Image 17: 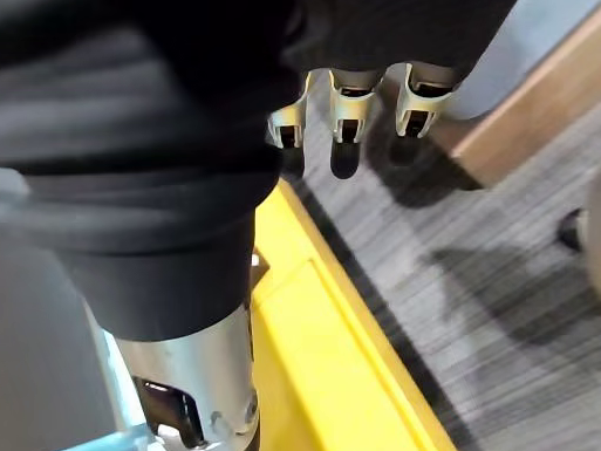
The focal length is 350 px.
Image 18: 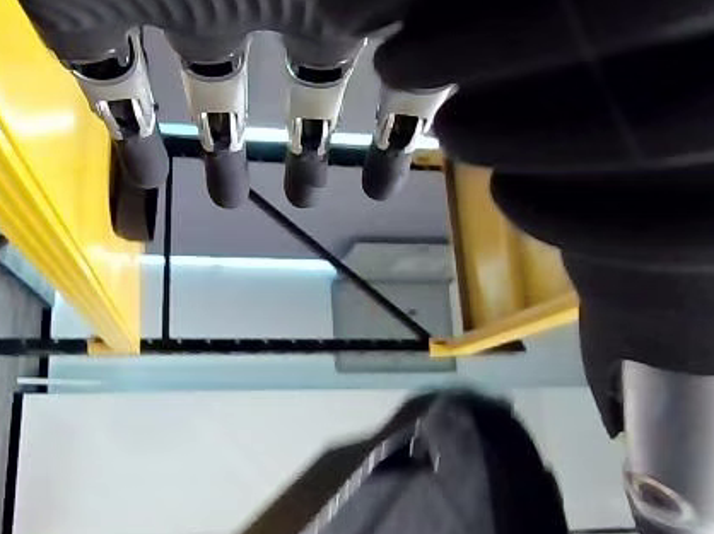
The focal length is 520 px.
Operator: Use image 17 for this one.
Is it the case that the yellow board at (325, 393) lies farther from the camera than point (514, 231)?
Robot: No.
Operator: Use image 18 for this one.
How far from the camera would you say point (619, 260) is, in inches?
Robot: 3.4
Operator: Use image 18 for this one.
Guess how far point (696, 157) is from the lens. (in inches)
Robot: 2.6
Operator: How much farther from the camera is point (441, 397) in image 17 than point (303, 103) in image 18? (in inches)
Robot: 16.4
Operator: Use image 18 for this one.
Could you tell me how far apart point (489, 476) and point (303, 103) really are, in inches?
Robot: 8.2
